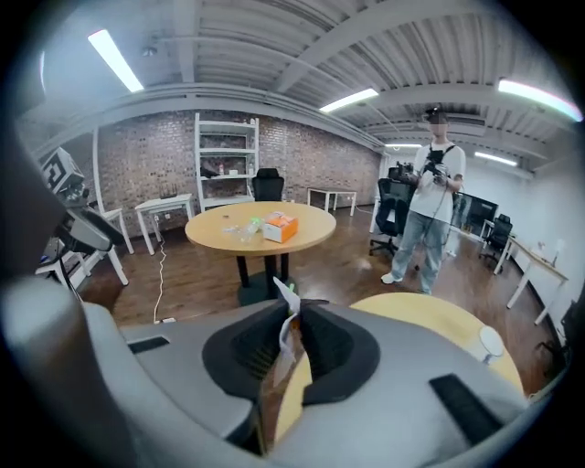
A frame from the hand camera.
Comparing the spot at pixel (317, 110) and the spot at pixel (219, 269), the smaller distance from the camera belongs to the spot at pixel (219, 269).
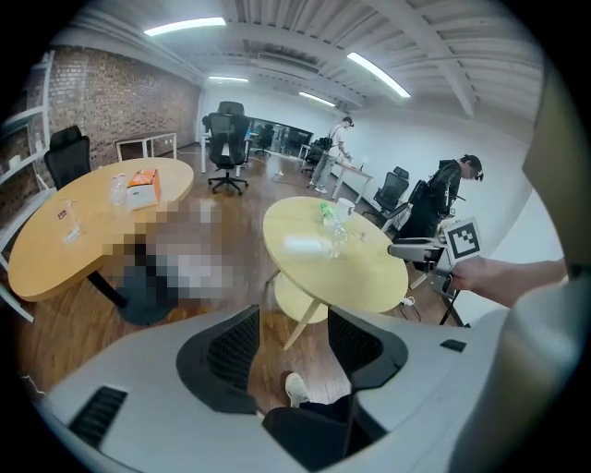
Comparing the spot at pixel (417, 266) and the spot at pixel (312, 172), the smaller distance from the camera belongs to the spot at pixel (417, 266).
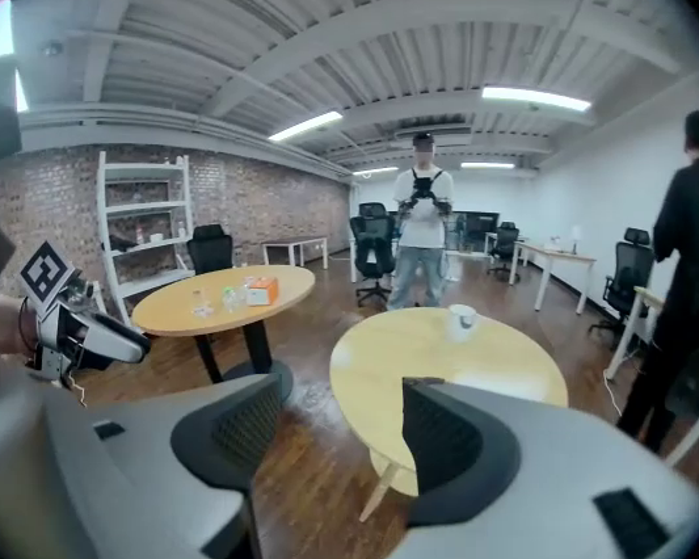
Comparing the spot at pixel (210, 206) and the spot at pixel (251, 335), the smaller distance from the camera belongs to the spot at pixel (251, 335).
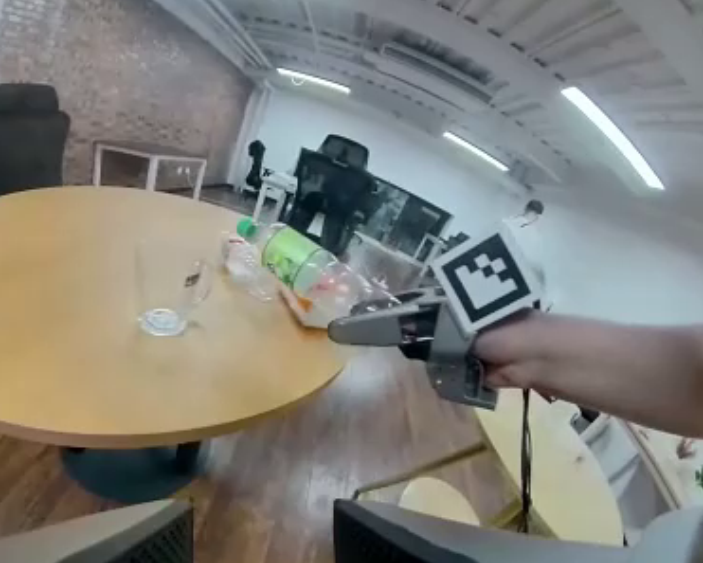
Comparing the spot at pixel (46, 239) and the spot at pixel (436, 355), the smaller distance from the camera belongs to the spot at pixel (436, 355).
